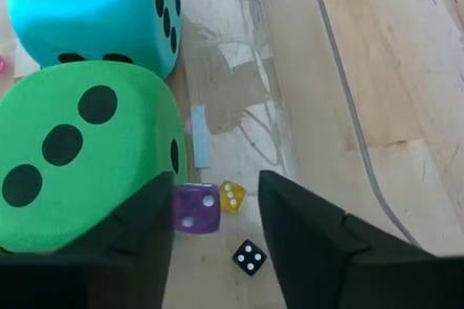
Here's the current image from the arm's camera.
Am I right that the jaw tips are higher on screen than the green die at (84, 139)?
no

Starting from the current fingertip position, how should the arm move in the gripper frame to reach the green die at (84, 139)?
5.1 cm left; 0.4 cm up; 2.7 cm forward

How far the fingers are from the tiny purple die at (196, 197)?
1.5 cm

